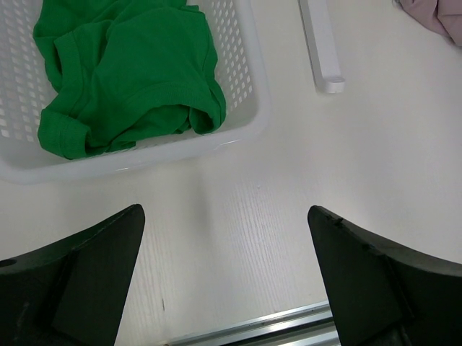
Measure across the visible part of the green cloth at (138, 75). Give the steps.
True size: about 19.1 cm
Edge pixels: (50, 80), (213, 71)
Size in the image = sqrt((213 - 50)^2 + (80 - 71)^2) = 163 px
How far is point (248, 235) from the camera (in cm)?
36.1
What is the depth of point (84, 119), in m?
0.315
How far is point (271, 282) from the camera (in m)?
0.360
